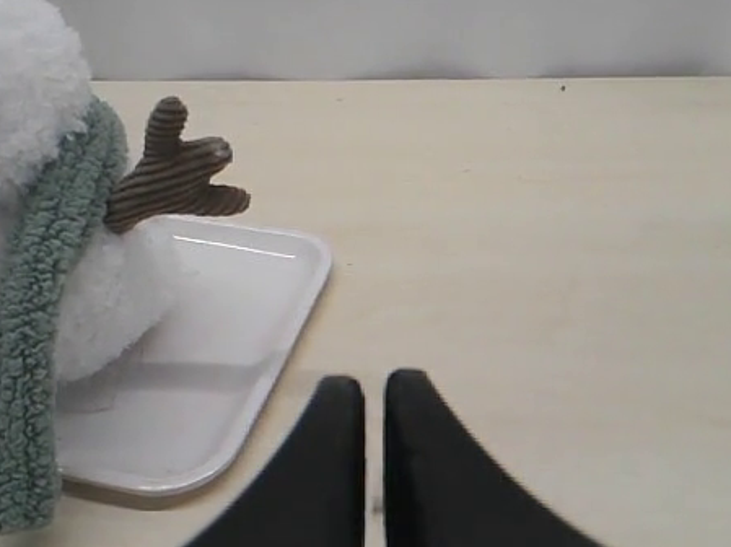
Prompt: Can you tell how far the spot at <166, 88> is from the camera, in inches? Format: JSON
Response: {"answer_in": 27.3}

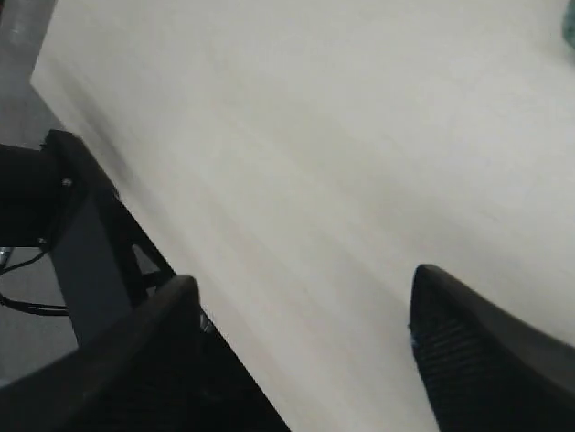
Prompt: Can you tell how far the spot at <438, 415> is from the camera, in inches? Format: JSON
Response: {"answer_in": 4.2}

